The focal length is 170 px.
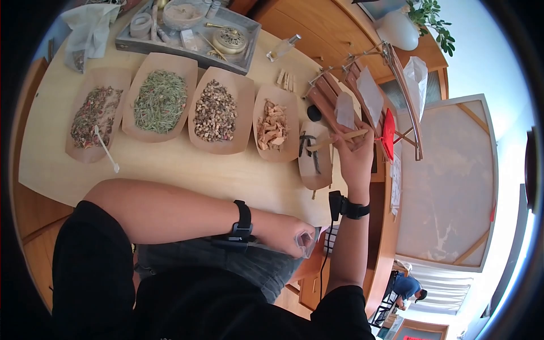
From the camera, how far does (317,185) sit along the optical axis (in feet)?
1.456

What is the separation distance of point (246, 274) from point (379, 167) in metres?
0.728

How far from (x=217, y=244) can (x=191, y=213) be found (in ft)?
0.307

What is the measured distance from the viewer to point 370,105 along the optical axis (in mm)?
342

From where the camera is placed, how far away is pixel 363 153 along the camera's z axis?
339mm

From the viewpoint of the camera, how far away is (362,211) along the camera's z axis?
0.337 meters

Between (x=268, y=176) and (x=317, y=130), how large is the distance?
0.197m

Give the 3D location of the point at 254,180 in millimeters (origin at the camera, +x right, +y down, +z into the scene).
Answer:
(-41, 23, 363)

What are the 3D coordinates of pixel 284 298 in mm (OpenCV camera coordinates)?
(97, 1176, 1270)

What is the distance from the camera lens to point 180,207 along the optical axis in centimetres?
21.6

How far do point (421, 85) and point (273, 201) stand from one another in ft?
1.431

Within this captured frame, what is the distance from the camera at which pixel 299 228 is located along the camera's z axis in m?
0.326

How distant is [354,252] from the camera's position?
34.0 centimetres

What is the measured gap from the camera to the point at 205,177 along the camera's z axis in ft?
1.001

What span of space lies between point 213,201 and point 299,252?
0.616ft

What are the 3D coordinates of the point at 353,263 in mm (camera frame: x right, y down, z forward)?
(186, 220, 337)

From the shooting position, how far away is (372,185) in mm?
761

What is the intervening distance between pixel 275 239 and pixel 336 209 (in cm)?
16.7
